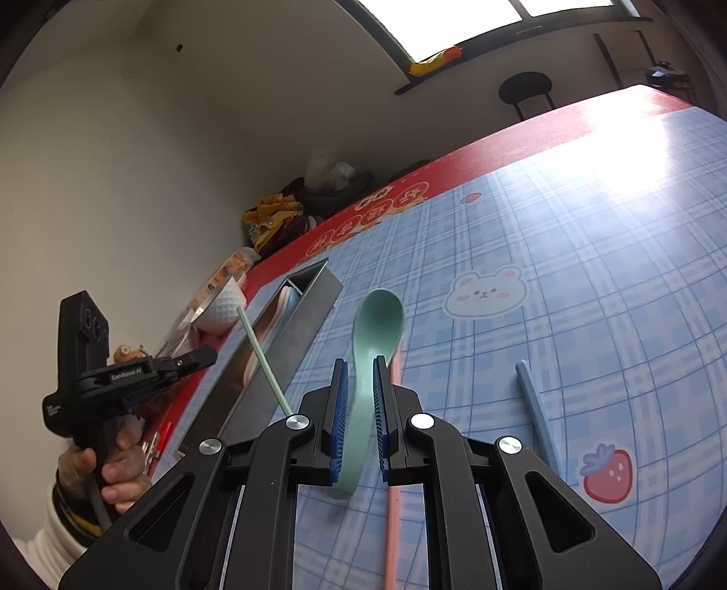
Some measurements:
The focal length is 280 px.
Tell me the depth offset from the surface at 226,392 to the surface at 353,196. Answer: By about 81 cm.
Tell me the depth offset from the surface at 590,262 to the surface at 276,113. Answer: By about 99 cm.
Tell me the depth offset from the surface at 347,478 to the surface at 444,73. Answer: By about 70 cm.
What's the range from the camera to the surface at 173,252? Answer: Depth: 85 cm.
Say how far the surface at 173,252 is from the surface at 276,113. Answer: It comes to 86 cm.
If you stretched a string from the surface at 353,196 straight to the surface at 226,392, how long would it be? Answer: 98 cm or so.
